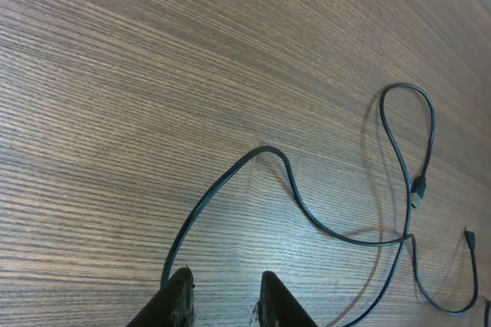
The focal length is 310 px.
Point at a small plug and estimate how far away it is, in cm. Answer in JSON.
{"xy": [419, 186], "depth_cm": 31.4}
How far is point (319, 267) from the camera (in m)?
0.24
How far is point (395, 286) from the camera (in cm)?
29.7
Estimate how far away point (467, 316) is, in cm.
37.8
